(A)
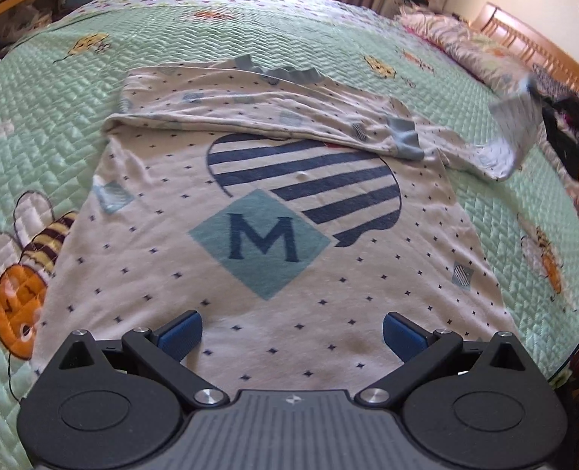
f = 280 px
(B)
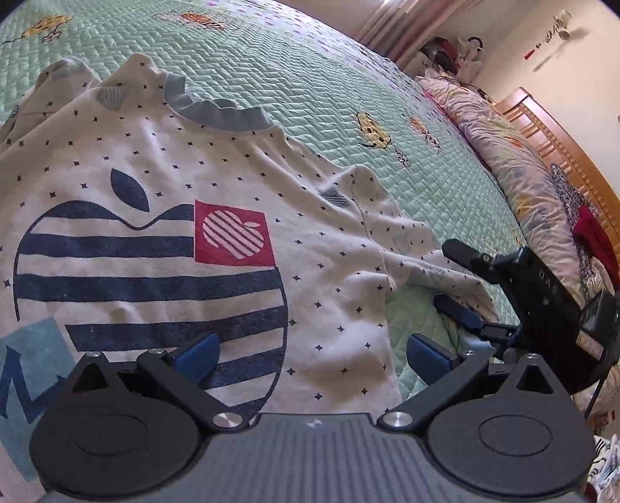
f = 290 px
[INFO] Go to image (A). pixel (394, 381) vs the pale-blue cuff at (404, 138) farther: the pale-blue cuff at (404, 138)
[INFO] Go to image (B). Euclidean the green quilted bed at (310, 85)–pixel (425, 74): 194.5 cm
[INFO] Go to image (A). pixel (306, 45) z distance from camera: 45.6 cm
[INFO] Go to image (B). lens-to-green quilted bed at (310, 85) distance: 40.0 cm
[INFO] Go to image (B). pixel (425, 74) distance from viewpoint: 171.0 cm
